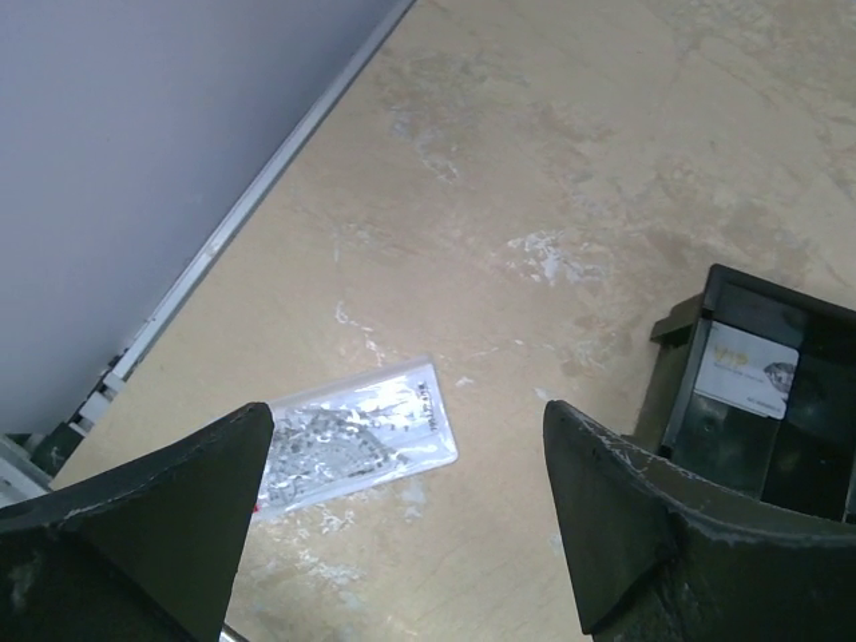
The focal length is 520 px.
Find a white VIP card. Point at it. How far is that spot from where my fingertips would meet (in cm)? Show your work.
Where the fingertips would meet: pixel (405, 413), depth: about 14.8 cm
White VIP card: pixel (746, 371), depth: about 38.5 cm
Ahead = object depth - fingertip depth = 38.5 - 14.8 = 23.7 cm
Right of the fingertips: about 24.1 cm
Down from the fingertips: about 0.9 cm
Distance = sqrt(ahead^2 + right^2 + down^2) = sqrt(23.7^2 + 24.1^2 + 0.9^2) = 33.8 cm
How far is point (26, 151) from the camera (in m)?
0.275
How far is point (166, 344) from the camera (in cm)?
40.5
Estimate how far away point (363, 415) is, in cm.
38.6
